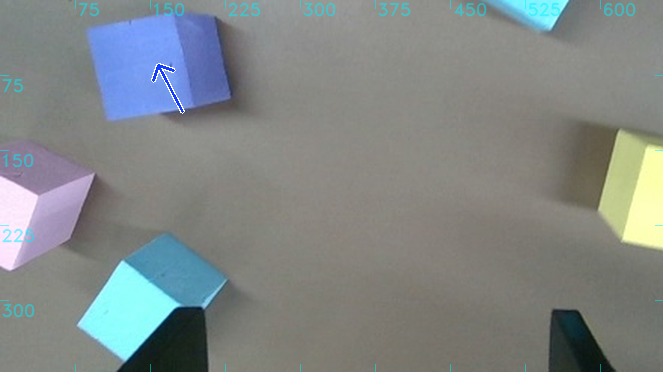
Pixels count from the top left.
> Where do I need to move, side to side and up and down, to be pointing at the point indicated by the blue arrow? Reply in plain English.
To aim the arm at the point indicated by the blue arrow, jog it 15.0 centimetres left and 8.0 centimetres up.
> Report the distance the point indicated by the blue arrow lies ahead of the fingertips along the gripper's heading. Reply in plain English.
The point indicated by the blue arrow lies ahead of the gripper tips, along the gripper axis, by 20.7 centimetres.
